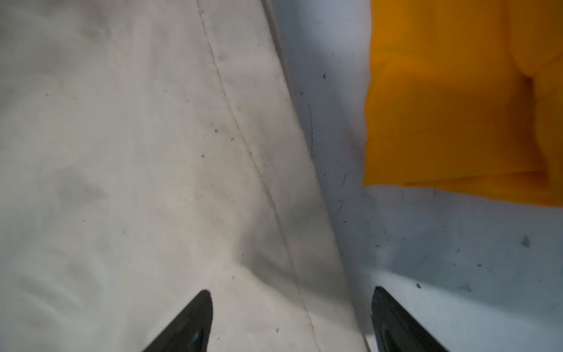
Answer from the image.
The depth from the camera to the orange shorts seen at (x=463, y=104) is 8 centimetres.
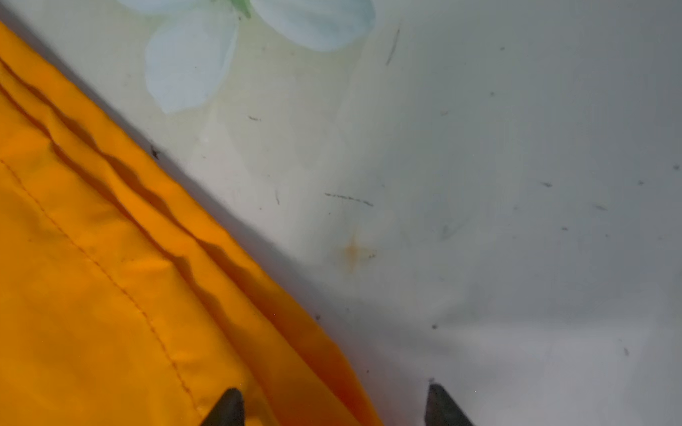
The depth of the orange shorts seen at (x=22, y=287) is 12 centimetres.
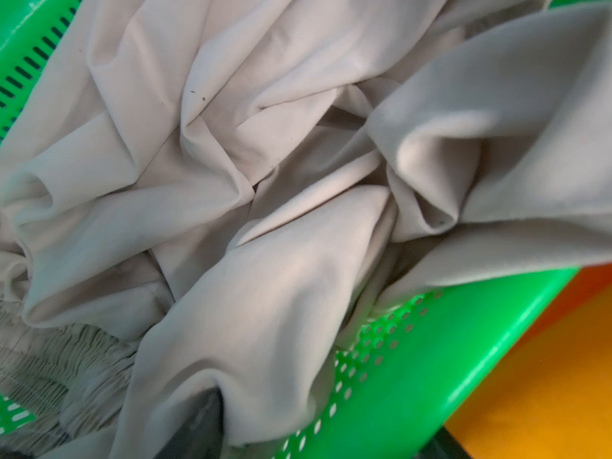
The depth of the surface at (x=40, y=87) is 15 centimetres.
